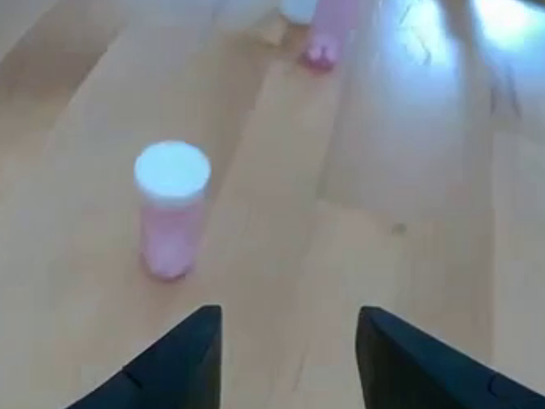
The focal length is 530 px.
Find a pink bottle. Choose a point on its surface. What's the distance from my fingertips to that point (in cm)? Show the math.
Where the fingertips would meet: at (290, 338), depth: about 11.0 cm
Pink bottle: at (170, 170), depth: about 18.7 cm
Forward = object depth - fingertip depth = 18.7 - 11.0 = 7.7 cm
Right of the fingertips: about -3.6 cm
Down from the fingertips: about -4.6 cm
Distance = sqrt(forward^2 + right^2 + down^2) = sqrt(7.7^2 + (-3.6)^2 + (-4.6)^2) = 9.7 cm
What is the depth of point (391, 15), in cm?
37.6
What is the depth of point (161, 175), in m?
0.185
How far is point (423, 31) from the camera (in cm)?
37.0
